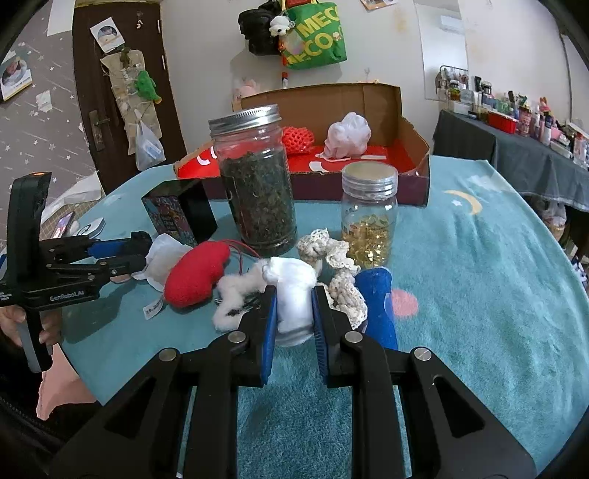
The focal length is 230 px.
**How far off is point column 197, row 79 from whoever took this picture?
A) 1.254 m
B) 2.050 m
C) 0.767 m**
A) 1.254 m

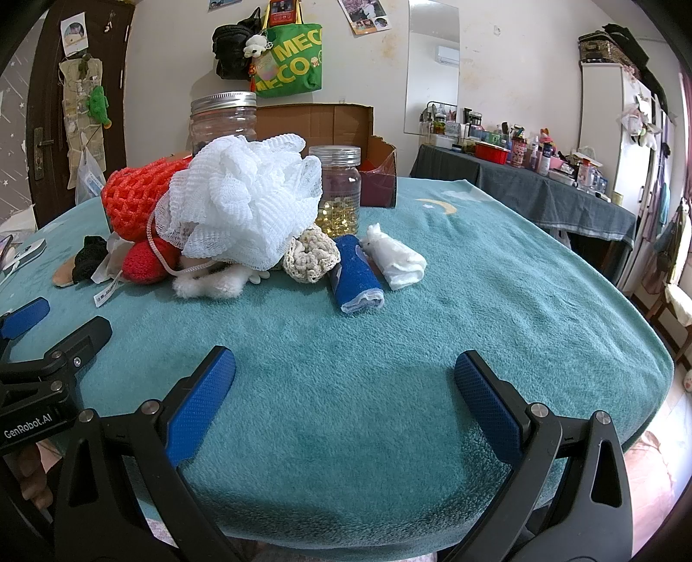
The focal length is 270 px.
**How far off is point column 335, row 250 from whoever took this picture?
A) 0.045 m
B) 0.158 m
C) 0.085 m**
B) 0.158 m

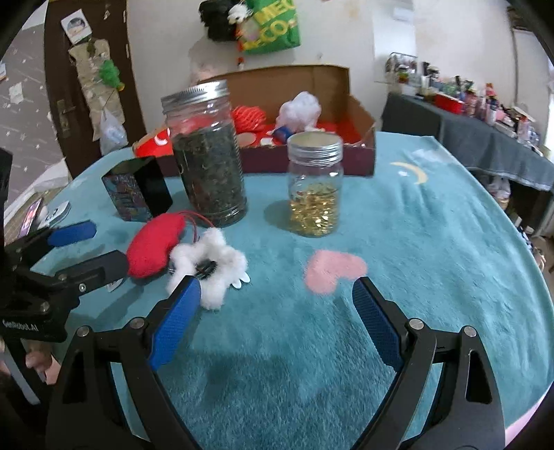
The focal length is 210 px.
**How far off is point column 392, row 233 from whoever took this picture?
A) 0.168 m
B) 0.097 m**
A) 0.168 m

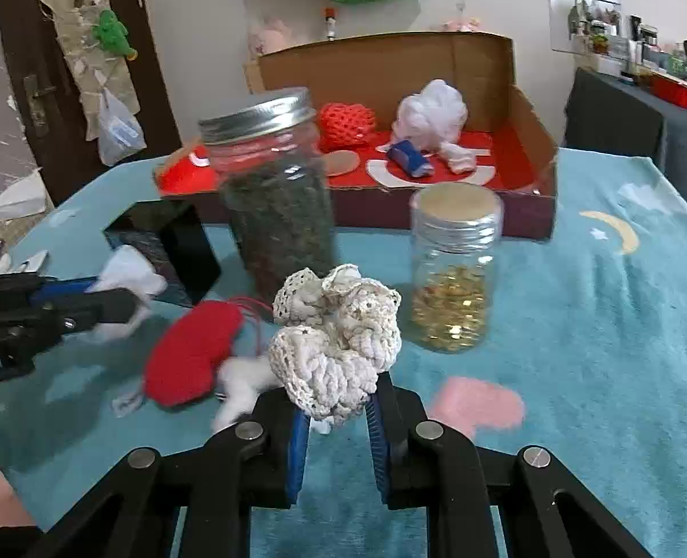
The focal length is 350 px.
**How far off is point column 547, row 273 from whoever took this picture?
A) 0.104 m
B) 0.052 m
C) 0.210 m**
C) 0.210 m

